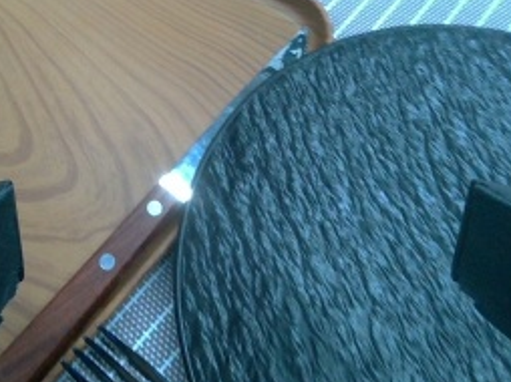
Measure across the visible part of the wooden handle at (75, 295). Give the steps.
Actual size ≈ 1.4 cm
Edge pixels: (65, 286), (94, 312)
Apparent size = √((94 - 65)² + (312 - 286)²) = 39 px
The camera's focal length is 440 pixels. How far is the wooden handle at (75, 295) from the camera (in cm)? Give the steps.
Depth = focal length · actual size / apparent size = 440 · 1.4 / 39 = 15.8 cm
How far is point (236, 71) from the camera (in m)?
0.207
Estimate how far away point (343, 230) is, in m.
0.158
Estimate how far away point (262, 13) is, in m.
0.220
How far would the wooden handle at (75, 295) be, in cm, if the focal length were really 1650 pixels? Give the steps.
Depth = focal length · actual size / apparent size = 1650 · 1.4 / 39 = 59.2 cm
